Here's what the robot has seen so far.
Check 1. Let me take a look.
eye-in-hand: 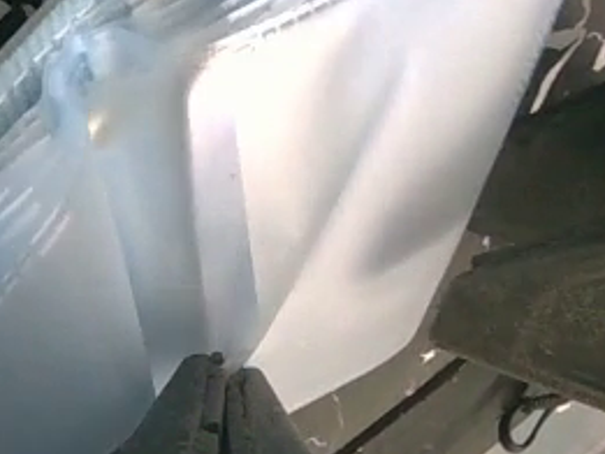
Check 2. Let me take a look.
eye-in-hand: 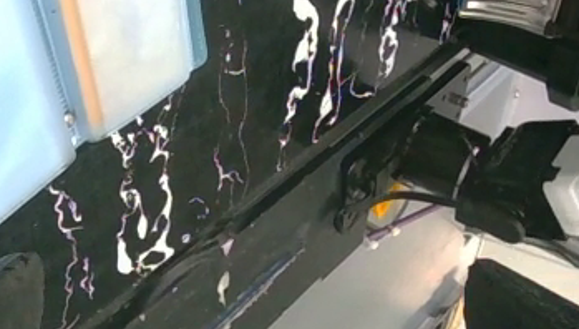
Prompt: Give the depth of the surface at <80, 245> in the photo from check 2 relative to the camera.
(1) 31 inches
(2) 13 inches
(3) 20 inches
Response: (2) 13 inches

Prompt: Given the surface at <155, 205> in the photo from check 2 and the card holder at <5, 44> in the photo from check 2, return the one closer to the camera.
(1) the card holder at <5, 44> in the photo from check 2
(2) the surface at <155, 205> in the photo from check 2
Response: (1) the card holder at <5, 44> in the photo from check 2

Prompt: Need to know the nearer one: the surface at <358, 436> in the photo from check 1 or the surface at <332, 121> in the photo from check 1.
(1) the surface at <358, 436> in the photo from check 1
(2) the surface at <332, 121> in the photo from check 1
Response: (2) the surface at <332, 121> in the photo from check 1

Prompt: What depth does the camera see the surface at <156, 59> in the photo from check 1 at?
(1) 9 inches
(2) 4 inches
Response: (2) 4 inches

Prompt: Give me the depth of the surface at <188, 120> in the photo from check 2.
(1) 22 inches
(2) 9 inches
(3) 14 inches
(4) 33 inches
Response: (3) 14 inches

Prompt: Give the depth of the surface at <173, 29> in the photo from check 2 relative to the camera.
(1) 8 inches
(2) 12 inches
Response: (2) 12 inches

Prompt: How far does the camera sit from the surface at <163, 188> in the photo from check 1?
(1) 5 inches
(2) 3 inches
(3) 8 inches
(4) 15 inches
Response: (1) 5 inches

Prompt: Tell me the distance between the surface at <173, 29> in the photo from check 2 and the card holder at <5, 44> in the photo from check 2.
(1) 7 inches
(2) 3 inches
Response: (2) 3 inches

